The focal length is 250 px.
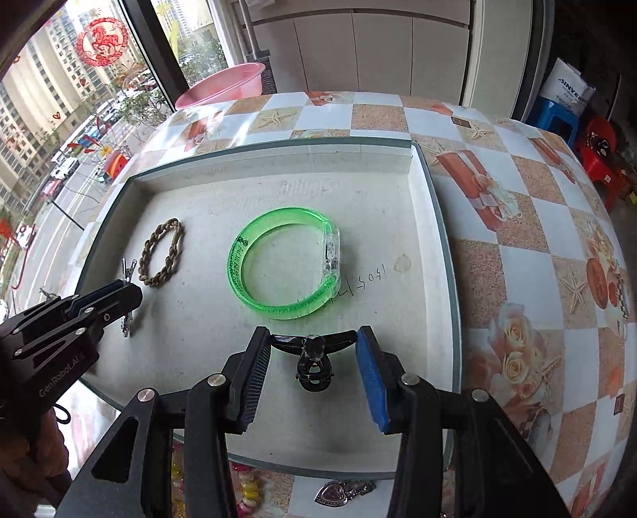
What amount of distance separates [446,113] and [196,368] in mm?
374

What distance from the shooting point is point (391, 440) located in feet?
0.348

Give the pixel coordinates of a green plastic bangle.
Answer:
(285,260)

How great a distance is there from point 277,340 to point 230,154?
160mm

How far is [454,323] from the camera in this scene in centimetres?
10.1

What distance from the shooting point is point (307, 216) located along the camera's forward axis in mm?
163

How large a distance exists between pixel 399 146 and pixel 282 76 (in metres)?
1.359

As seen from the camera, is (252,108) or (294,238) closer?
(294,238)

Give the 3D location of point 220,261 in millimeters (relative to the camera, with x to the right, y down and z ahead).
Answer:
(-67, -7, 169)

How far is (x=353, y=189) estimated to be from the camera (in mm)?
182

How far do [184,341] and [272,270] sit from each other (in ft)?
0.258

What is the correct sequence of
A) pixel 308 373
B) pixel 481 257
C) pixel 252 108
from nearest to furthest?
pixel 308 373 < pixel 481 257 < pixel 252 108

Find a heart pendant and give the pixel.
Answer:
(342, 492)

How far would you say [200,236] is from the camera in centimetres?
18.3

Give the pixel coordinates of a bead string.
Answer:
[246, 490]

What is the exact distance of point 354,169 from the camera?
7.37 inches

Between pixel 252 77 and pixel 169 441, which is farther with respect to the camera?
pixel 252 77

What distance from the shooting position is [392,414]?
2.43 inches

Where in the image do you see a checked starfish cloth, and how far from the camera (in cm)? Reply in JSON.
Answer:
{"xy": [517, 207], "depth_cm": 15.7}

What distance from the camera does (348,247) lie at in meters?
0.160

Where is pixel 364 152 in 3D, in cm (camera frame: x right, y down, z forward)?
(4.1, -9.3, 17.2)

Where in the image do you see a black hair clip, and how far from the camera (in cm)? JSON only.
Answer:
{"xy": [315, 360], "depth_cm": 10.8}

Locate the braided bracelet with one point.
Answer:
[161, 252]
